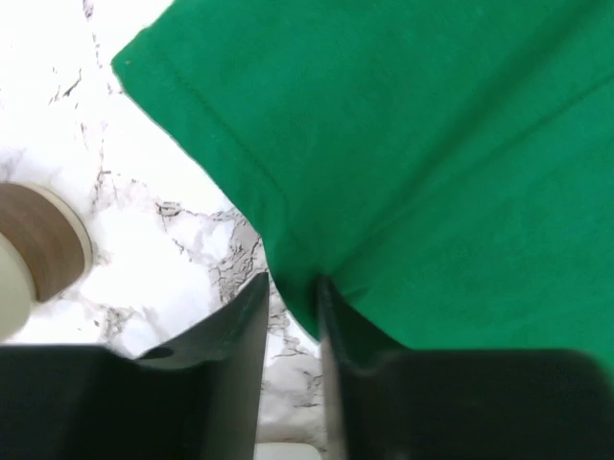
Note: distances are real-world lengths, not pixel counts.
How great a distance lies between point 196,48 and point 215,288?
11.8cm

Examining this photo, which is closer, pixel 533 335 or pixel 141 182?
pixel 533 335

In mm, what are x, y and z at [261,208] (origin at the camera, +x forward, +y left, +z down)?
(156, 20, -11)

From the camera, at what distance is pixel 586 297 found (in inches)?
5.85

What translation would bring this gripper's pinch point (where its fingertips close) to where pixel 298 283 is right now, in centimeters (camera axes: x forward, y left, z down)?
(0.9, -0.2, 0.2)

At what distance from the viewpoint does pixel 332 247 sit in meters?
0.154

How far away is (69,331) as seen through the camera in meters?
0.248

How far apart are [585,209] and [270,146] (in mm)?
119

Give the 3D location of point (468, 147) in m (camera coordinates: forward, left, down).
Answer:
(0.131, -0.056, -0.031)

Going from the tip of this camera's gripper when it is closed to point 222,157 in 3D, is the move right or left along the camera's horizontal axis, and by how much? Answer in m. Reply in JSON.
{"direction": "left", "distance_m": 0.028}

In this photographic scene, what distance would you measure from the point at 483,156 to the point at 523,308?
69mm

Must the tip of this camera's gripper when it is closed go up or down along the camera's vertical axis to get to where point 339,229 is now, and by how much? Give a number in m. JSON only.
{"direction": "up", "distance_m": 0.021}

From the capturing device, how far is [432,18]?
0.117 metres

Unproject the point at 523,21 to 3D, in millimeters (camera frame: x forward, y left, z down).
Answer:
(113, -65, -65)

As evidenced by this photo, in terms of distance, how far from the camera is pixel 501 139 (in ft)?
0.419

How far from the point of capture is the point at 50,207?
0.190 meters

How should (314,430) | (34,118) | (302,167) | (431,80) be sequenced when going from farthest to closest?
(314,430) > (34,118) > (302,167) > (431,80)

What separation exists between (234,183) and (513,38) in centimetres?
10.8

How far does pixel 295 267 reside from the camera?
0.515 feet

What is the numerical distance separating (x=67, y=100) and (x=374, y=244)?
0.511 ft

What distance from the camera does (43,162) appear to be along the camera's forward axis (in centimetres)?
19.2

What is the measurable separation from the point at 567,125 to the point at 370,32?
0.072 meters

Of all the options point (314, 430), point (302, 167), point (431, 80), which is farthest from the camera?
point (314, 430)

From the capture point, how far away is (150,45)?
13.2cm

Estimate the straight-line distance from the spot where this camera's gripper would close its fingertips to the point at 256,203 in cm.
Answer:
3.6

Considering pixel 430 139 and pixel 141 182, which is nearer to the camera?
pixel 430 139

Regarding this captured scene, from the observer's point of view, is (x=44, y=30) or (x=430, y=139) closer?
(x=430, y=139)
